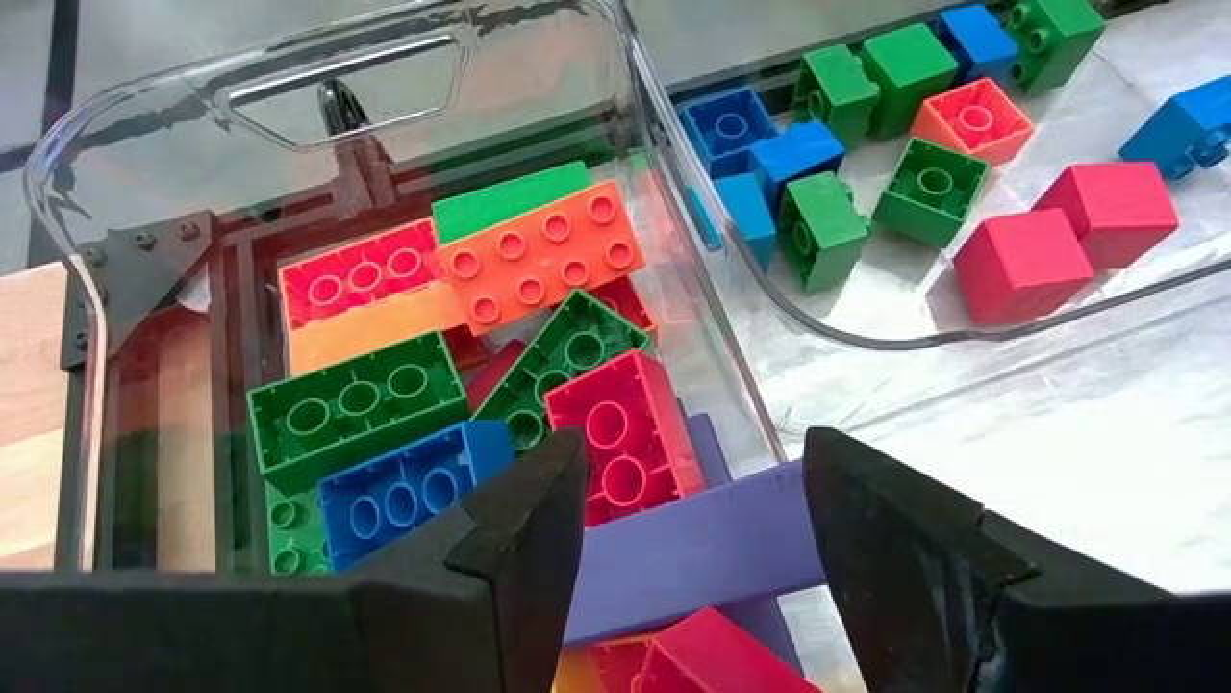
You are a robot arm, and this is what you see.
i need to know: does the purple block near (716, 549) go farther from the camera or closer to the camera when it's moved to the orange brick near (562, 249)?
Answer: farther
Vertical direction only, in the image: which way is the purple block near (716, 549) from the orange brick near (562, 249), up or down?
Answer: down
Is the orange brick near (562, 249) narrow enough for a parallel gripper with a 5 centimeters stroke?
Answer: yes
